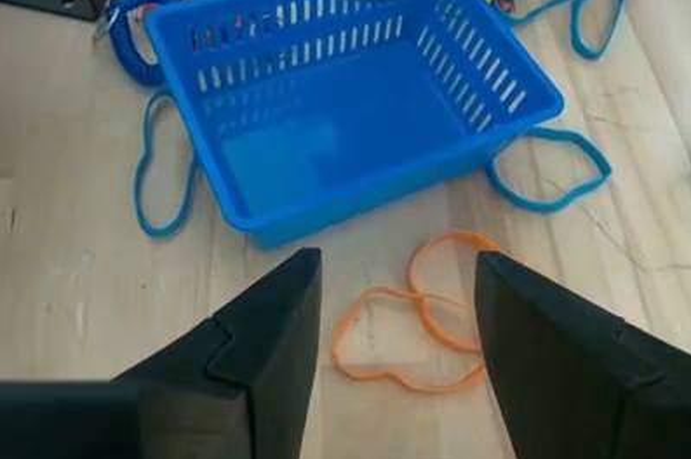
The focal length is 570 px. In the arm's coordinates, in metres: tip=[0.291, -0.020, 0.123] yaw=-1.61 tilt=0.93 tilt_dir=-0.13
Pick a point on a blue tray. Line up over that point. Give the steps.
Blue tray: at (345, 84)
Spot straight below the gripper: (339, 402)
Offset right in the picture: about 0.000 m
Offset up in the picture: about 0.160 m
Picture right, in the arm's axes = (cos(yaw), sin(yaw)) = (cos(-1.61), sin(-1.61)) = (-0.039, -0.999)
Picture up, in the arm's axes = (-sin(yaw), cos(yaw)) = (0.999, -0.039)
Move = offset right * picture right + offset up * picture up = 0.000 * (-0.039, -0.999) + 0.160 * (0.999, -0.039) = (0.160, -0.006) m
Target = tip + move = (0.291, -0.020) + (0.160, -0.006) = (0.451, -0.026) m
Length of the move = sqrt(0.160^2 + (-0.006)^2) = 0.160 m
Lined up already (within 0.02 m)? 0.160 >= 0.02, so no
